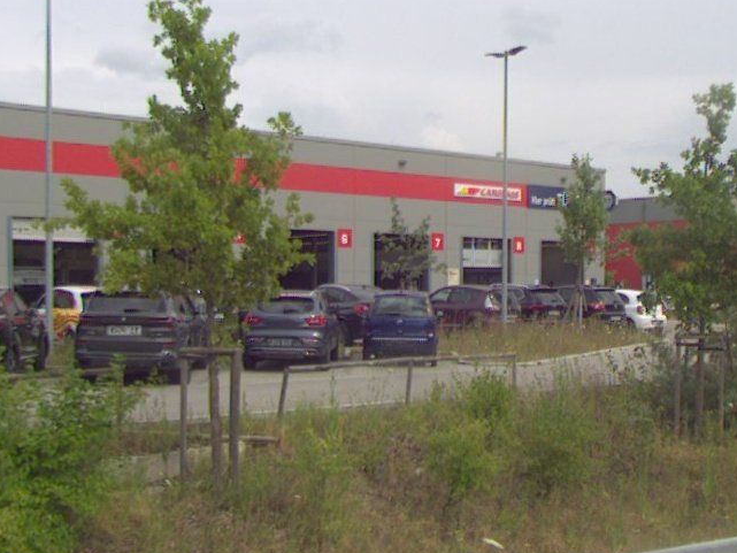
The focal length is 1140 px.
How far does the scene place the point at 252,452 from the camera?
14780mm

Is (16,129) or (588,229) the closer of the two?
(588,229)

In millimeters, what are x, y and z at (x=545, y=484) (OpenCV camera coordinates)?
(2555, 2885, 16195)

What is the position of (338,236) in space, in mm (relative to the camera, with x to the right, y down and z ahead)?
(-1122, -1518, 45484)

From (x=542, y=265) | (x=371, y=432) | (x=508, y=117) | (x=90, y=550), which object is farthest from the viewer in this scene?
(x=542, y=265)

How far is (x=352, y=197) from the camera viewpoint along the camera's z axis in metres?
46.0

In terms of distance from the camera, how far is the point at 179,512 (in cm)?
1275

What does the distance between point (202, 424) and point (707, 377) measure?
11.2 meters

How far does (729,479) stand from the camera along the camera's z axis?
1764 centimetres

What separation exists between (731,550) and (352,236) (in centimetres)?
3245

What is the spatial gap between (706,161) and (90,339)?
36.2 feet

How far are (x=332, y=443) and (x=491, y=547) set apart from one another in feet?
8.29

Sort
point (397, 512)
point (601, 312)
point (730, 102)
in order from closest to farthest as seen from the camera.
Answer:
point (397, 512)
point (730, 102)
point (601, 312)

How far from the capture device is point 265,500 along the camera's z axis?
13634 mm

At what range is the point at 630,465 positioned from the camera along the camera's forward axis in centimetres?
1776

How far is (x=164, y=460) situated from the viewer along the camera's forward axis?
1410cm

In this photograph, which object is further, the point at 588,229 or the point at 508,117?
the point at 588,229

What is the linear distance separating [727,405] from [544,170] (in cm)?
3450

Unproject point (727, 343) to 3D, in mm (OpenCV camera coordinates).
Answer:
(6114, 1088, 19156)

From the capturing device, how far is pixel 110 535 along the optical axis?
12237 millimetres

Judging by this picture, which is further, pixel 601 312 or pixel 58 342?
pixel 601 312

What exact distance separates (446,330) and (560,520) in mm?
14383

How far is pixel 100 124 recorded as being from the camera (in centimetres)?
3933
